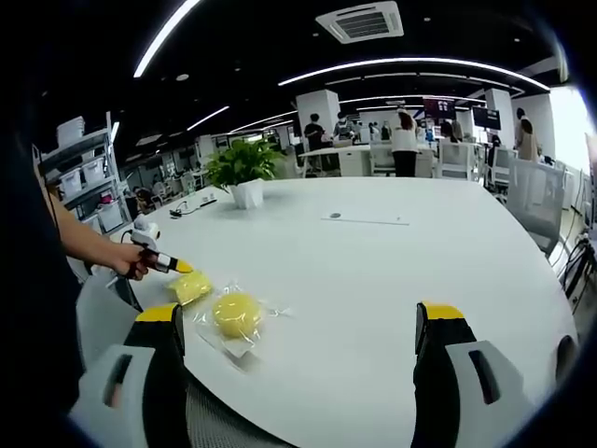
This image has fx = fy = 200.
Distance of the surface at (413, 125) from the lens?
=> ~2.068 meters
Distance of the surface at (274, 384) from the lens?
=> ~0.189 meters
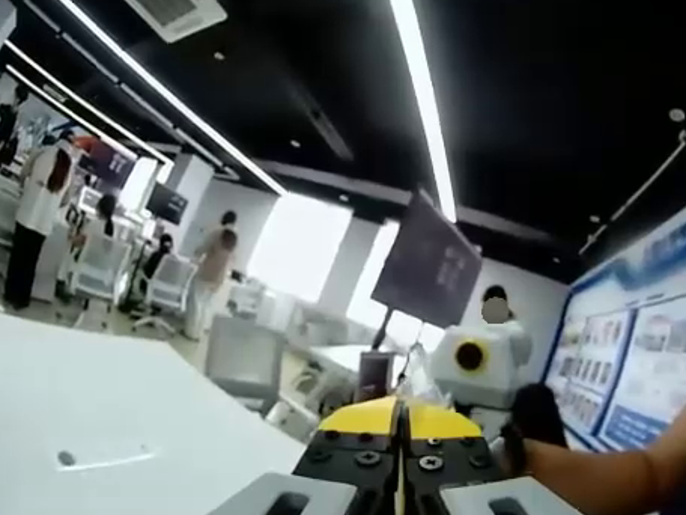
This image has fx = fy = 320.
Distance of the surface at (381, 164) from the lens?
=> ~3.721 meters
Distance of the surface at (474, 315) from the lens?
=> ~4.166 meters
